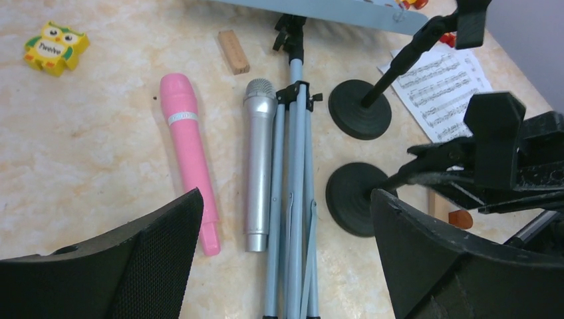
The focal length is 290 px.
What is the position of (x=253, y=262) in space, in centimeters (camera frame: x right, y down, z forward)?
(-4.1, 12.5, 34.8)

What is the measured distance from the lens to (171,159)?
1.213 feet

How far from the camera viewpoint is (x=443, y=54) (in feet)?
1.953

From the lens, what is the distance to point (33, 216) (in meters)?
0.308

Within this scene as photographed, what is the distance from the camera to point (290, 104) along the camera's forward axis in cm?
41.3

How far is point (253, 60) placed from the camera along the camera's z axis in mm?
466

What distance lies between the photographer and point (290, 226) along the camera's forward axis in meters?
0.327

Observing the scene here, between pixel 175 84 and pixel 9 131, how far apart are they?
7.72 inches

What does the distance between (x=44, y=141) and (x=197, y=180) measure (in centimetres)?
19.0

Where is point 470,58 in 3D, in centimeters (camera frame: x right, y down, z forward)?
(39.7, -21.9, 61.4)

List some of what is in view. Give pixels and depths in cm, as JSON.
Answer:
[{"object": "yellow owl block", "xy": [56, 44], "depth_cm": 36.9}, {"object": "legs", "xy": [293, 186], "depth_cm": 34.7}]

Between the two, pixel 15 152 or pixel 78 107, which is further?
pixel 78 107

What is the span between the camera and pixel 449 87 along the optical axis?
563 mm

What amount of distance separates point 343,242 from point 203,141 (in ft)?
0.769

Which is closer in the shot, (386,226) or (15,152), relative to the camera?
(386,226)

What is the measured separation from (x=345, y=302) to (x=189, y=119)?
301 millimetres

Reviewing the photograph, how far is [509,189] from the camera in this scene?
0.228m

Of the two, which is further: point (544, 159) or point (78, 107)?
point (78, 107)
